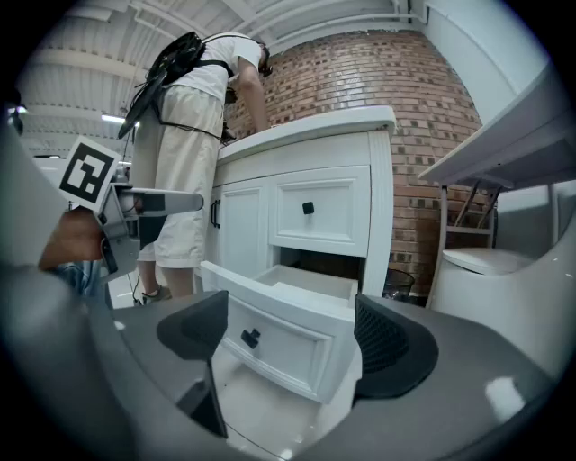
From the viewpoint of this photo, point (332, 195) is 33.2 cm away.
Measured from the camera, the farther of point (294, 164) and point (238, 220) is point (238, 220).
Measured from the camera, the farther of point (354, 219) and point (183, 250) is point (183, 250).
